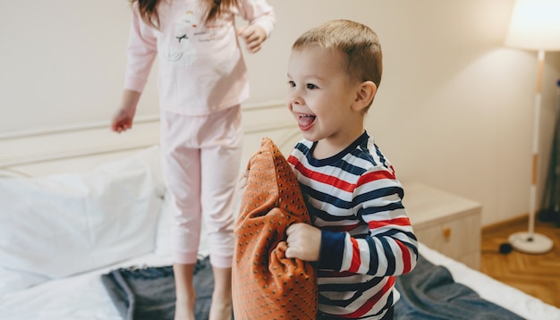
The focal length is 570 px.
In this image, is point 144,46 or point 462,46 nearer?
point 144,46

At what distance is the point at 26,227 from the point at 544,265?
95.7 inches

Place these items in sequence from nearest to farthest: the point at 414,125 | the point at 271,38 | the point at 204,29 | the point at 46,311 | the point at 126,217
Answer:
the point at 204,29 → the point at 46,311 → the point at 126,217 → the point at 271,38 → the point at 414,125

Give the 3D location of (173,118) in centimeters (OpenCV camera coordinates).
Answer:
(-27, -11, 143)

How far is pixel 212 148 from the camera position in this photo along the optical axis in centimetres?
142

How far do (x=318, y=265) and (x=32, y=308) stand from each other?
117cm

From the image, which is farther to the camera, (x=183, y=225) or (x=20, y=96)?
(x=20, y=96)

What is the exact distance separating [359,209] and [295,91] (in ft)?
0.70

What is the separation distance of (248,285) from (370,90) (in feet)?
1.19

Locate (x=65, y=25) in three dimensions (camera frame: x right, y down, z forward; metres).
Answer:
(-0.77, -0.48, 2.03)

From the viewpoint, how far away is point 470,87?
2.97m

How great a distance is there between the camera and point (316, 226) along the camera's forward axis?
948 mm

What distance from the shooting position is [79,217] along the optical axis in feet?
6.25

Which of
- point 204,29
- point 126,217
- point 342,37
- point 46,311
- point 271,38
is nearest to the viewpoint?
point 342,37

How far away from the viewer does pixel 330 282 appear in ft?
3.05

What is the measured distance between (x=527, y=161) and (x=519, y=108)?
0.34m

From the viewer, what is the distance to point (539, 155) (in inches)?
133

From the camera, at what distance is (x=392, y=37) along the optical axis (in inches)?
104

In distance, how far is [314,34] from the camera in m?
0.90

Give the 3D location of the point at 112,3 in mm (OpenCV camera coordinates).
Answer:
(-620, -580, 2088)

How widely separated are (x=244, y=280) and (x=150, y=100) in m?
1.45

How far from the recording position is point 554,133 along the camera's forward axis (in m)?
3.37

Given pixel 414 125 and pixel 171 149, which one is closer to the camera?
pixel 171 149
